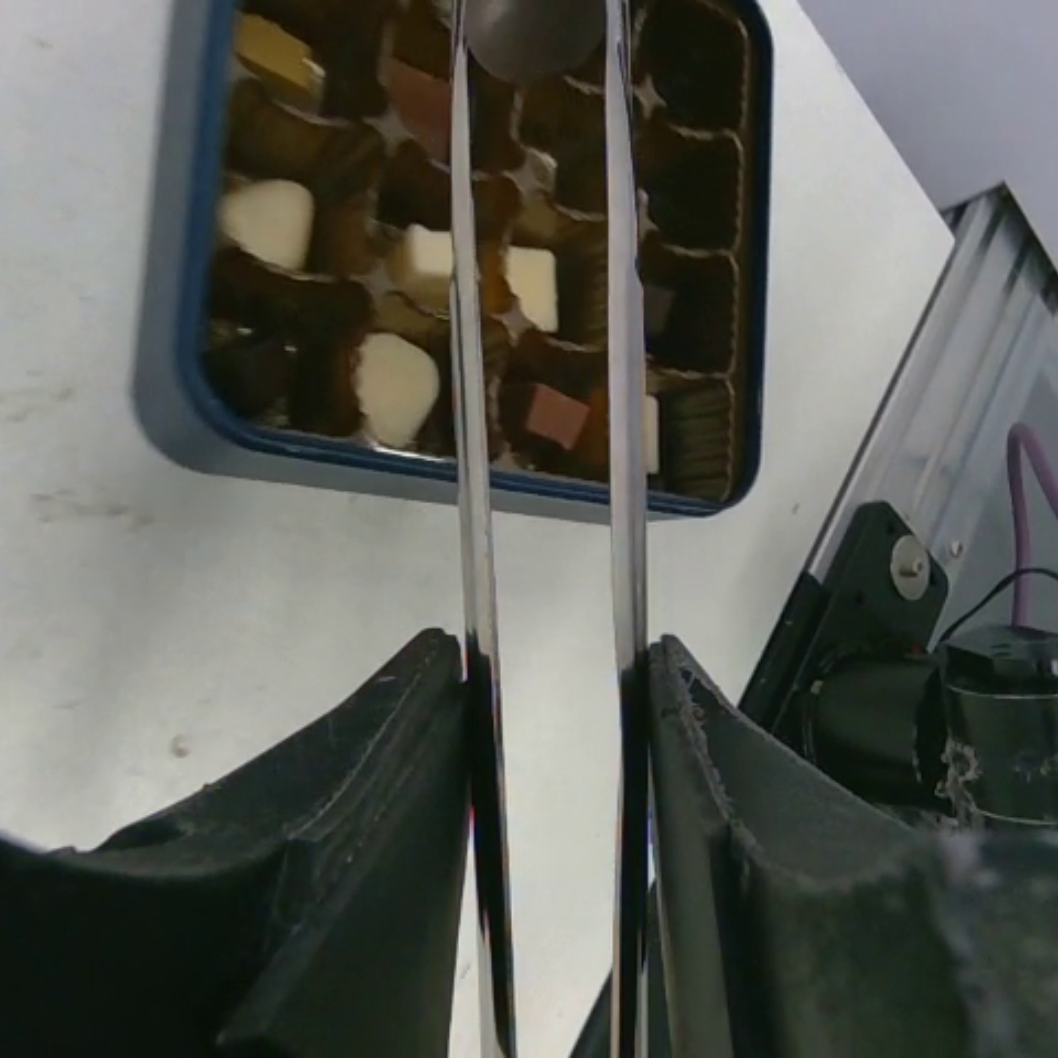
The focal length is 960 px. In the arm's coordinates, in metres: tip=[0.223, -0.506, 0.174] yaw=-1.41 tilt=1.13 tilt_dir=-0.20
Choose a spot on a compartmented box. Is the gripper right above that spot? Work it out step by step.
Compartmented box: at (296, 391)
Spot straight below the gripper: (242, 648)
Gap right in the image ≈ 0.007 m
Gap up in the image ≈ 0.075 m
Image right, in the arm's axes = (cos(yaw), sin(yaw)) = (cos(-1.41), sin(-1.41)) = (0.160, -0.987)
Image up, in the arm's axes = (-sin(yaw), cos(yaw)) = (0.987, 0.160)
Move = gap right × image right + gap up × image up = 0.007 × (0.160, -0.987) + 0.075 × (0.987, 0.160) = (0.075, 0.005) m
Target = tip + move = (0.223, -0.506) + (0.075, 0.005) = (0.298, -0.501) m
Distance to move = √(0.075² + 0.005²) = 0.075 m
Lined up (within 0.02 m)? 0.075 ≥ 0.02, so no
